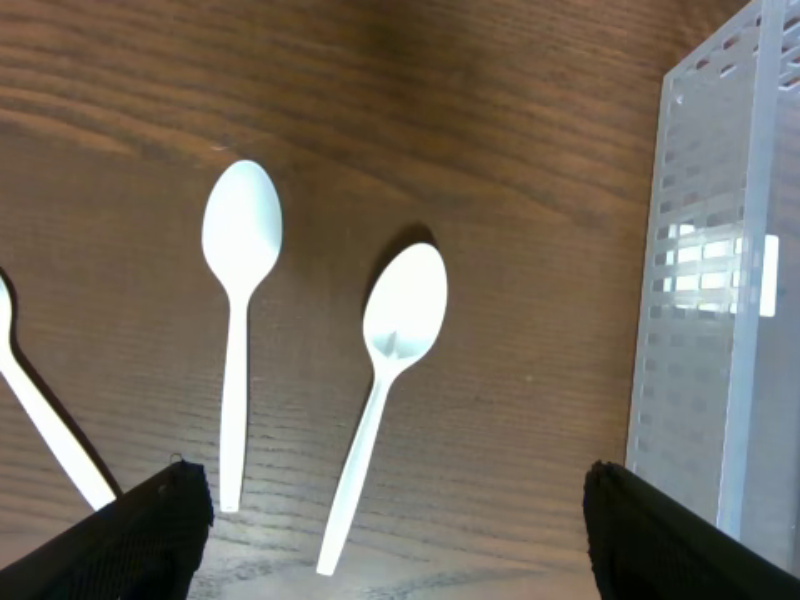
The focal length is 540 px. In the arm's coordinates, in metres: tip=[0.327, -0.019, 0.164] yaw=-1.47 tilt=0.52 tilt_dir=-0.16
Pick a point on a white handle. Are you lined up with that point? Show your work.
White handle: pixel (62, 442)
Where the gripper would land: (335, 385)
Offset right in the image ~ -0.126 m
Offset up in the image ~ -0.025 m
Image right, in the arm's axes = (cos(yaw), sin(yaw)) = (cos(-1.47), sin(-1.47)) = (0.101, -0.995)
Image up, in the arm's axes = (-sin(yaw), cos(yaw)) = (0.995, 0.101)
Move = offset right * image right + offset up * image up = -0.126 * (0.101, -0.995) + (-0.025) * (0.995, 0.101) = (-0.038, 0.123) m
New position = tip + move = (0.327, -0.019) + (-0.038, 0.123) = (0.289, 0.104) m
Distance to move = sqrt((-0.038)**2 + 0.123**2) = 0.129 m
Lined up (within 0.02 m)? 0.129 >= 0.02, so no
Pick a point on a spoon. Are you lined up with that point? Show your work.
Spoon: pixel (407, 302)
Where the gripper would land: (335, 385)
Offset right in the image ~ 0.033 m
Offset up in the image ~ 0.042 m
Image right, in the arm's axes = (cos(yaw), sin(yaw)) = (cos(-1.47), sin(-1.47)) = (0.101, -0.995)
Image up, in the arm's axes = (-sin(yaw), cos(yaw)) = (0.995, 0.101)
Move = offset right * image right + offset up * image up = 0.033 * (0.101, -0.995) + 0.042 * (0.995, 0.101) = (0.045, -0.029) m
New position = tip + move = (0.327, -0.019) + (0.045, -0.029) = (0.372, -0.048) m
Distance to move = sqrt(0.045**2 + (-0.029)**2) = 0.054 m
Lined up (within 0.02 m)? 0.054 >= 0.02, so no
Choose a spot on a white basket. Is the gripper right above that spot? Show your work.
White basket: pixel (774, 435)
Where the gripper would land: (335, 385)
Offset right in the image ~ 0.245 m
Offset up in the image ~ -0.030 m
Image right, in the arm's axes = (cos(yaw), sin(yaw)) = (cos(-1.47), sin(-1.47)) = (0.101, -0.995)
Image up, in the arm's axes = (-sin(yaw), cos(yaw)) = (0.995, 0.101)
Move = offset right * image right + offset up * image up = 0.245 * (0.101, -0.995) + (-0.030) * (0.995, 0.101) = (-0.005, -0.247) m
New position = tip + move = (0.327, -0.019) + (-0.005, -0.247) = (0.322, -0.266) m
Distance to move = sqrt((-0.005)**2 + (-0.247)**2) = 0.247 m
Lined up (within 0.02 m)? 0.247 >= 0.02, so no
